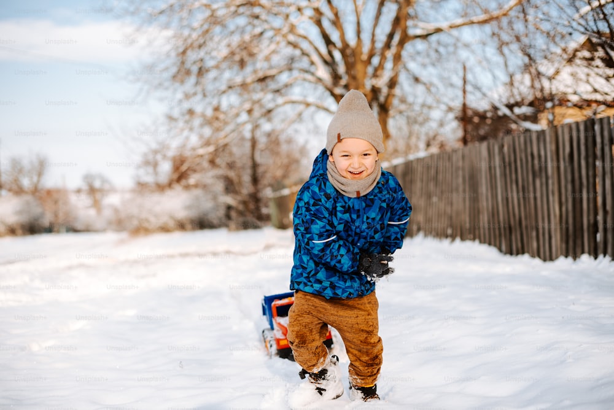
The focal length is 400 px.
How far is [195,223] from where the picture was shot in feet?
58.0

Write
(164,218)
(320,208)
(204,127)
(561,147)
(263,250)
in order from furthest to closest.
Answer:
(164,218) → (204,127) → (263,250) → (561,147) → (320,208)

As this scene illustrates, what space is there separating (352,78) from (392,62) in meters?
1.42

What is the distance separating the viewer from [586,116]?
5.39 m

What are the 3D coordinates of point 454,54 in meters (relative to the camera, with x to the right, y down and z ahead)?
(4.08, -4.16, 10.97)

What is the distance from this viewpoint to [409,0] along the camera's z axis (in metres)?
10.5

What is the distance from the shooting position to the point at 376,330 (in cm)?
223

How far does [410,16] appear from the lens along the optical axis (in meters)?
11.5

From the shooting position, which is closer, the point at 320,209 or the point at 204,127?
the point at 320,209

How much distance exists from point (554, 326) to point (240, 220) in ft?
47.8

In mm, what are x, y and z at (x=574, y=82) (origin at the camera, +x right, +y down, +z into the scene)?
(3514, -1610, 5219)

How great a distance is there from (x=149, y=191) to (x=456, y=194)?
1447 cm

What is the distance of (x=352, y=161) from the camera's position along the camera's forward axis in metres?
2.15

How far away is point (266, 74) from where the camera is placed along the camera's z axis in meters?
10.9

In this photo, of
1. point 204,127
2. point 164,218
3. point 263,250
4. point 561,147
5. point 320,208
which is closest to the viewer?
point 320,208

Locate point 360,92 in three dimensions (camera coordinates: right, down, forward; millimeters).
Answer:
(327, -691, 2447)

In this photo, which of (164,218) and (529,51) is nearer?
(529,51)

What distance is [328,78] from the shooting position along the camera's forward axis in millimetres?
11250

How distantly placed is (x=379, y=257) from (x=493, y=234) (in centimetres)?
501

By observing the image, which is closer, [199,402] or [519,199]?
[199,402]

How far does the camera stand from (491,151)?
6395 millimetres

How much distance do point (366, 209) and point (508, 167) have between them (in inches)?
188

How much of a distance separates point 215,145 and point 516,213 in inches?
294
